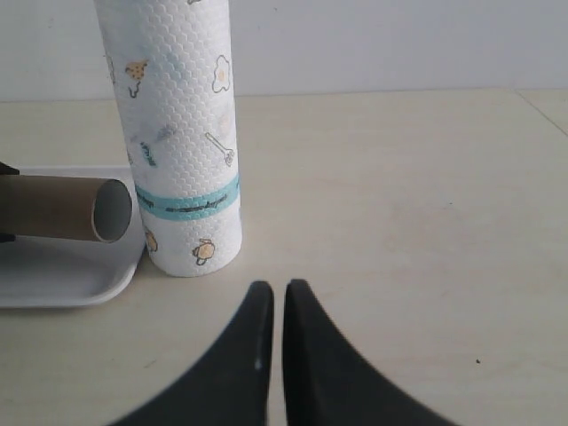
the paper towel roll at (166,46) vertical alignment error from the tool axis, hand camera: Up: 6.3 centimeters
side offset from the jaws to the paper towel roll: Left: 6.7 centimeters
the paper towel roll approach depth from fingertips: 17.7 centimeters
